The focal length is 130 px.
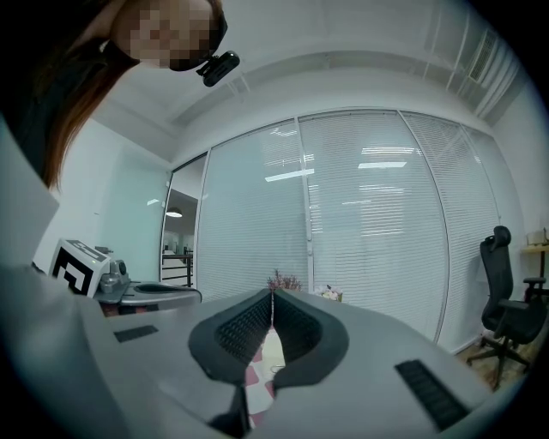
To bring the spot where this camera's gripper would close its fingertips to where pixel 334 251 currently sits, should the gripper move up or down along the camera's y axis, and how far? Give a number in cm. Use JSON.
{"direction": "down", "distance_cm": 12.9}

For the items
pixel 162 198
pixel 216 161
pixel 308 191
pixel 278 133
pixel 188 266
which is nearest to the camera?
pixel 308 191

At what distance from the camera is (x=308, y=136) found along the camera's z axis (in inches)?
39.45

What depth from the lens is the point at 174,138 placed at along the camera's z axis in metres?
1.771

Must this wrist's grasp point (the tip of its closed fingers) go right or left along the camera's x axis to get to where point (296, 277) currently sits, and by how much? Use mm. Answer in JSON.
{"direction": "right", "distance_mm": 153}

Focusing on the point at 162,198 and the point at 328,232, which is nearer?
the point at 328,232

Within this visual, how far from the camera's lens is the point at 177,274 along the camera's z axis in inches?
77.18

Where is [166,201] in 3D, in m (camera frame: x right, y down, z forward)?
(-1.627, -0.337, 1.618)

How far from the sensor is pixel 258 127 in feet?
3.867

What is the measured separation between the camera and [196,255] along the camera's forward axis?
45.34 inches

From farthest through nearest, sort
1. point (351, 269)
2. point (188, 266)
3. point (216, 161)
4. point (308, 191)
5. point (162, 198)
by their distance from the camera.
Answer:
point (188, 266)
point (162, 198)
point (216, 161)
point (308, 191)
point (351, 269)

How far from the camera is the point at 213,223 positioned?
3.770 feet

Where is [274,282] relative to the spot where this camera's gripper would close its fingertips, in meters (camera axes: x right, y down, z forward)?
(0.008, 0.262, 0.549)

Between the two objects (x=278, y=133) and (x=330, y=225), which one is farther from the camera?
(x=278, y=133)

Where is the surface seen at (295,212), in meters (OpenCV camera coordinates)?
(0.149, -0.080, 0.919)

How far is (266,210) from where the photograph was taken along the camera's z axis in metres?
0.996

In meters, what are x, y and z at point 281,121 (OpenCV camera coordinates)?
(0.072, -1.038, 1.121)

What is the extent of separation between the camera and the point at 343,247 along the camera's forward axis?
0.766 m

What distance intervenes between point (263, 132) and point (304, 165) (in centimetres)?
63.3

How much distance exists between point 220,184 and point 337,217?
1.100m

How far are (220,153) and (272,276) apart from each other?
4.543 feet

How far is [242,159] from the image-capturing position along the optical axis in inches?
46.74

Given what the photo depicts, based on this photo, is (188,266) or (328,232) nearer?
(328,232)

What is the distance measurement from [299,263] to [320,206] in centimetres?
41.7

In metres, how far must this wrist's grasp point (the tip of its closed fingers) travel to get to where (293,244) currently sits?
0.791

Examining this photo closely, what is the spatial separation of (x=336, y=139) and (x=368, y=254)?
0.921m

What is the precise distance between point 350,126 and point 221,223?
4.719 ft
